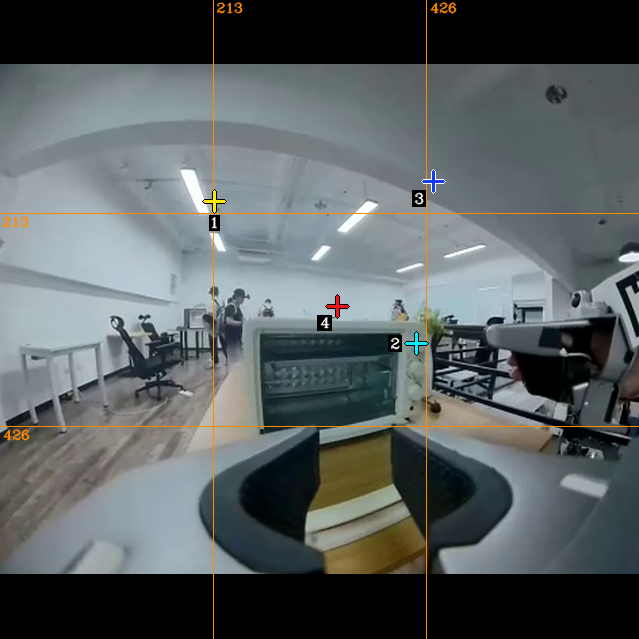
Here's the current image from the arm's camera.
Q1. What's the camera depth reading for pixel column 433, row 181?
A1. roughly 1.34 metres

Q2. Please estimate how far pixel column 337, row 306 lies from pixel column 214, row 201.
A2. roughly 4.19 metres

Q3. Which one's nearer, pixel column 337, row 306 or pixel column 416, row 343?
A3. pixel column 416, row 343

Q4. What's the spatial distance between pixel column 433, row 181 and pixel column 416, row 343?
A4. roughly 1.65 metres

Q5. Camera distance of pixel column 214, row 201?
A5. roughly 3.95 metres

